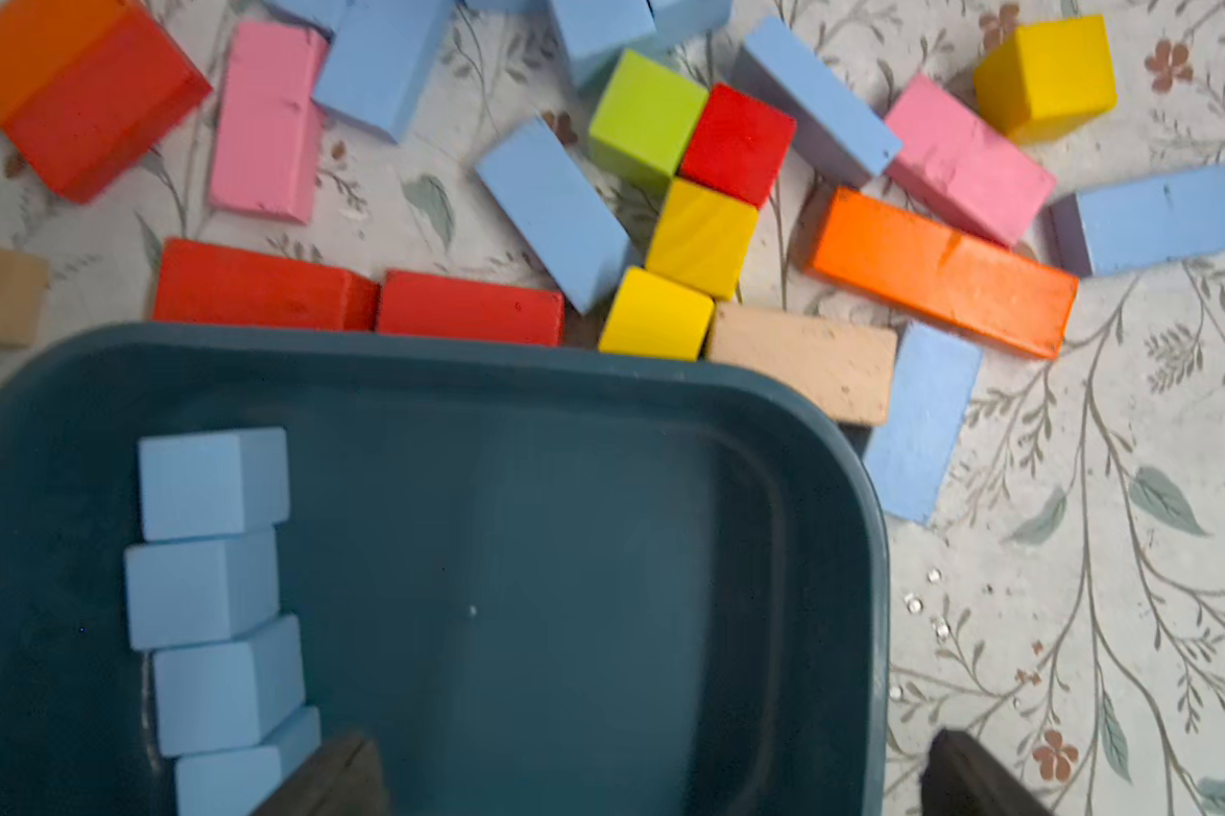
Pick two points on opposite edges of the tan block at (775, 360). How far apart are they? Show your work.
Real size: about 5.7 cm
Edges: (707, 349), (891, 380)
Size in the image = sqrt((891 - 707)^2 + (380 - 349)^2) = 187 px
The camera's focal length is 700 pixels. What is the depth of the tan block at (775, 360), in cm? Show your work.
Distance from the camera = focal length * real size / size in the image = 700 * 5.7 / 187 = 21.3 cm
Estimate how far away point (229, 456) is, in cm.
20.8
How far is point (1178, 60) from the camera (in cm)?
25.3
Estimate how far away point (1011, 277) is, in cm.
23.3
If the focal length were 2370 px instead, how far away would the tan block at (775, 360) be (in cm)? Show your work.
Distance from the camera = focal length * real size / size in the image = 2370 * 5.7 / 187 = 72.2 cm
